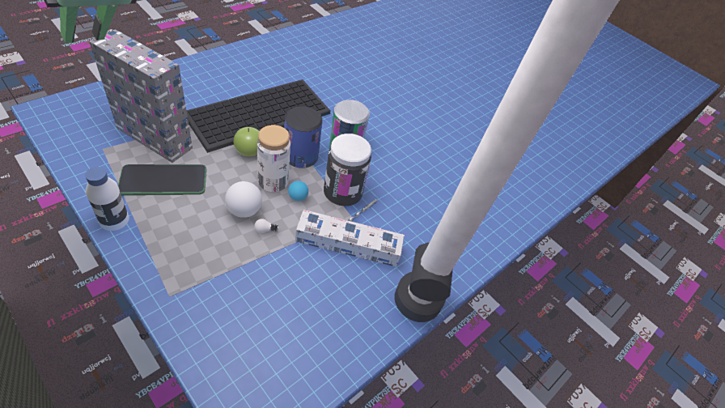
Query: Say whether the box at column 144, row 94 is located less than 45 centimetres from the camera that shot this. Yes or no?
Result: No.
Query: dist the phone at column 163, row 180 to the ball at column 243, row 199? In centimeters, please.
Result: ~18.6 centimetres.
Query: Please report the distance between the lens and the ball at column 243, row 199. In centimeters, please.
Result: ~83.8 centimetres.
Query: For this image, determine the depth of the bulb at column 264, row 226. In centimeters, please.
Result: ~85.3 centimetres.
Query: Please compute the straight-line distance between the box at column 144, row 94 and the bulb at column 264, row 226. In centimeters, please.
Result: ~31.6 centimetres.
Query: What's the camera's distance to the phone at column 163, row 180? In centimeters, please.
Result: ~90.2 centimetres.
